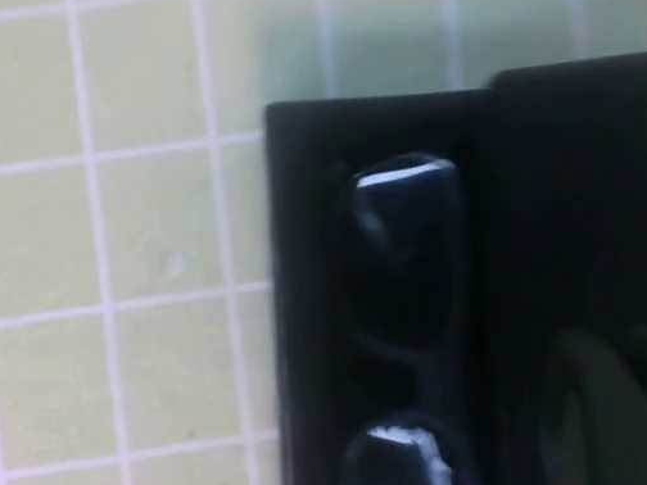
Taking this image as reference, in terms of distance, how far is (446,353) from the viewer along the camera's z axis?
0.24 meters

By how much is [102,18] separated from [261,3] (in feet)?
0.18

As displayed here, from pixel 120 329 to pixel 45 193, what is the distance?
0.176ft

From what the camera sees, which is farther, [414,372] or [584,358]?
[414,372]

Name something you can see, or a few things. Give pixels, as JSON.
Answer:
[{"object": "case", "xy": [298, 308]}, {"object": "glasses", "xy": [402, 225]}]

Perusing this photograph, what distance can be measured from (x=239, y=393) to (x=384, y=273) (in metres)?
0.07

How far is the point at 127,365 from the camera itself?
0.27 m

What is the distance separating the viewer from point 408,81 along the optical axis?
27.5cm

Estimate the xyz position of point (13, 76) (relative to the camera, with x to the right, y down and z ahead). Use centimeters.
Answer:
(-10.7, -5.7, 27.2)

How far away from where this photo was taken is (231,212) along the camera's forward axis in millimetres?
274

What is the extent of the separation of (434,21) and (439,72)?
18 mm

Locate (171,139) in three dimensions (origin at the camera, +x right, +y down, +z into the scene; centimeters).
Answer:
(-5.3, -3.6, 27.3)

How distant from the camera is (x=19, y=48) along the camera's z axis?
0.892 ft

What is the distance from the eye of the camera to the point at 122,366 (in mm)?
272

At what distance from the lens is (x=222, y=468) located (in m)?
0.27

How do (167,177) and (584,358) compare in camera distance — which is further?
(167,177)

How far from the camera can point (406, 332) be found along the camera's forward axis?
9.56 inches
